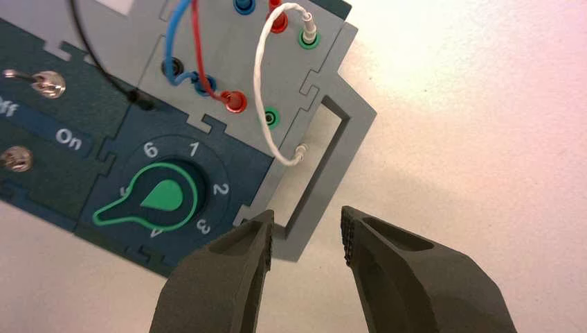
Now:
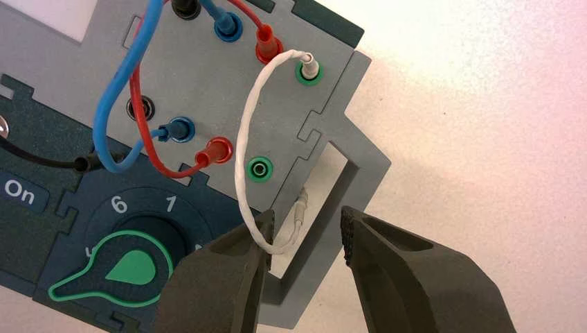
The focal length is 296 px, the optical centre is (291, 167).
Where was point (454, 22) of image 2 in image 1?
[430, 12]
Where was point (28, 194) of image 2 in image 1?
[76, 141]
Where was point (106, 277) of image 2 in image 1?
[141, 204]
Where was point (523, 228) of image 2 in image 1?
[501, 193]
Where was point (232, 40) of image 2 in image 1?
[247, 13]
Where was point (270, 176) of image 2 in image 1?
[277, 123]
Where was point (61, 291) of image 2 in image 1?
[104, 216]
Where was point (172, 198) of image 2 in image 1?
[195, 144]
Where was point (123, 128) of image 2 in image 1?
[157, 84]
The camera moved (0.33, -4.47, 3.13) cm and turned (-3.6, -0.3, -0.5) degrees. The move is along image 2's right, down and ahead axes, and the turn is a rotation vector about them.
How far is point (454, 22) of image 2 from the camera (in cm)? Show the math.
In image 1: (430, 12)
Lens distortion: small
Corrected for the turn = (430, 12) rotated by (3.6, 0.3, 0.5) degrees = (438, -12)
Shift in y = -12 - 22 = -34 px
Pixels from centre = -12 - 167 = -179 px
Depth = (focal length * move down - pixels from centre * move ahead) / shift = (296 * (-4.47) - (-179) * 3.13) / (-34) = (-1323.12 - (-560.27)) / (-34) = -762.85 / (-34) = 22.4 cm
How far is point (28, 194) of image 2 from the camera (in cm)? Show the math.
In image 1: (76, 141)
Lens distortion: small
Corrected for the turn = (76, 141) rotated by (3.6, 0.3, 0.5) degrees = (77, 120)
Shift in y = 120 - 194 = -74 px
Pixels from centre = 120 - 167 = -47 px
Depth = (focal length * move down - pixels from centre * move ahead) / shift = (296 * (-4.47) - (-47) * 3.13) / (-74) = (-1323.12 - (-147.11)) / (-74) = -1176.01 / (-74) = 15.9 cm
